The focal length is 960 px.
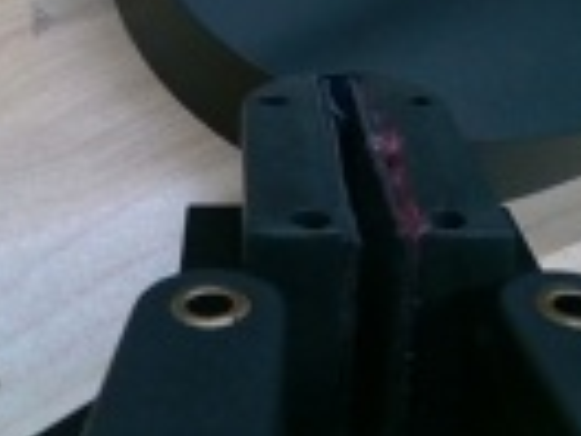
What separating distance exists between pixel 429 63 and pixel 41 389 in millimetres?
120

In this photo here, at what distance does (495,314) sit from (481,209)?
0.51 inches

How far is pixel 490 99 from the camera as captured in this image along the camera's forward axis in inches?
9.25

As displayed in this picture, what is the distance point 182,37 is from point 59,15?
4.1 centimetres

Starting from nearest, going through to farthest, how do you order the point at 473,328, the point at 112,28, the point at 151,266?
the point at 473,328 < the point at 151,266 < the point at 112,28

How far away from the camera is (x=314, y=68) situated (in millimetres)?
228

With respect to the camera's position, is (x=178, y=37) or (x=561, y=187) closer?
(x=178, y=37)

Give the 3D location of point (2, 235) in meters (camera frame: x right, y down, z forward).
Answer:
(-0.060, 0.003, 0.196)

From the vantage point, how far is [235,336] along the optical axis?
0.231 feet

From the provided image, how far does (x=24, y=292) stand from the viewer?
191 millimetres

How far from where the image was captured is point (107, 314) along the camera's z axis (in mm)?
193

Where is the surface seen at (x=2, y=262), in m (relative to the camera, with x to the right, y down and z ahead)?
(-0.059, 0.009, 0.193)

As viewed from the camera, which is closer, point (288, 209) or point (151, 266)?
point (288, 209)

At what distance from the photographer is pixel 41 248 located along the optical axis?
0.20 meters

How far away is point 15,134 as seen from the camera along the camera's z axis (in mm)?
207

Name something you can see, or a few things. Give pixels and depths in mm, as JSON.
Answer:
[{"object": "tray", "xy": [191, 46], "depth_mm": 201}]

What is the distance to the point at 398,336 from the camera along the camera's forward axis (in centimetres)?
8.5
